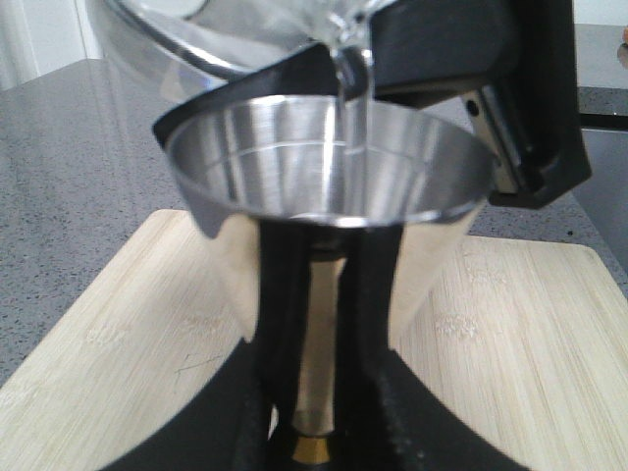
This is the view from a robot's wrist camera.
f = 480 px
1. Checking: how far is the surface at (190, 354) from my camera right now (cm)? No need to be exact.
22
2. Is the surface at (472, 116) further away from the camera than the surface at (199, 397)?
yes
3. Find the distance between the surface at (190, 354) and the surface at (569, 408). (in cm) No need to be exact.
16
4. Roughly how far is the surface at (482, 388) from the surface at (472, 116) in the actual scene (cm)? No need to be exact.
13
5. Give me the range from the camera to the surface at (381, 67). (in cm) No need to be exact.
10
